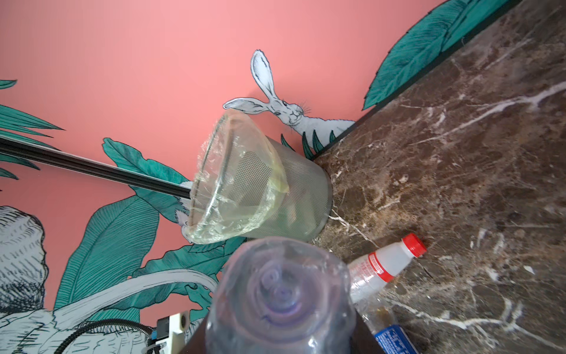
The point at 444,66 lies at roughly 13.8 inches from the camera.
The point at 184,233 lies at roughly 30.4 inches from the camera.
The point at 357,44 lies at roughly 15.0 inches from the camera.
